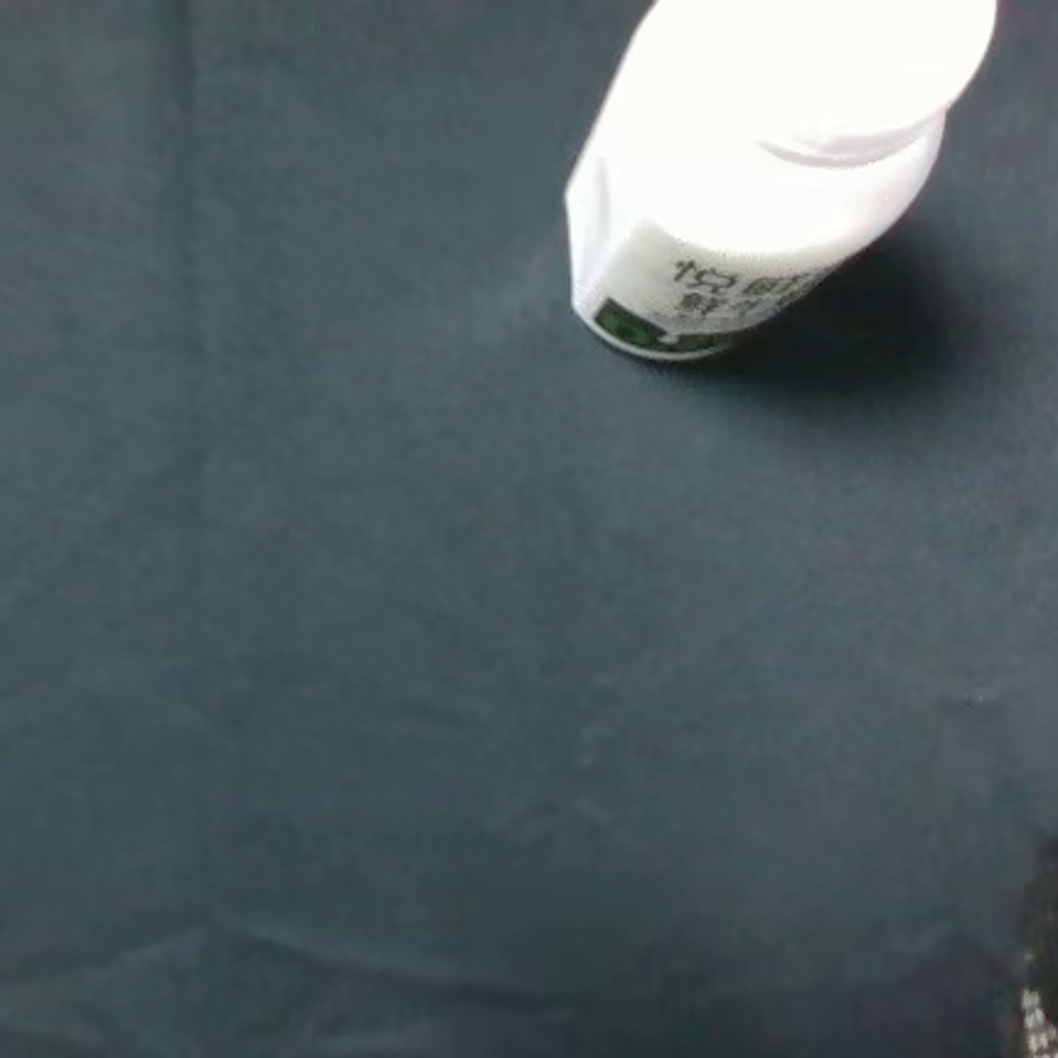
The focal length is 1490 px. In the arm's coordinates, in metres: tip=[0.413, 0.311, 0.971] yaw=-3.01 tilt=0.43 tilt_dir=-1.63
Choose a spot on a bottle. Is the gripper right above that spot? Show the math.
Bottle: pixel (766, 136)
Spot straight below the gripper: (256, 739)
Gap right in the picture ≈ 0.078 m
Gap up in the picture ≈ 0.106 m
Picture right, in the arm's axes = (cos(yaw), sin(yaw)) = (cos(-3.01), sin(-3.01)) = (-0.991, -0.131)
Picture up, in the arm's axes = (-sin(yaw), cos(yaw)) = (0.131, -0.991)
Move = gap right × picture right + gap up × picture up = 0.078 × (-0.991, -0.131) + 0.106 × (0.131, -0.991) = (-0.063, -0.115) m
Target = tip + move = (0.413, 0.311) + (-0.063, -0.115) = (0.350, 0.196) m
Length of the move = √((-0.063)² + (-0.115)²) = 0.131 m
Lined up (within 0.02 m)? 0.131 ≥ 0.02, so no
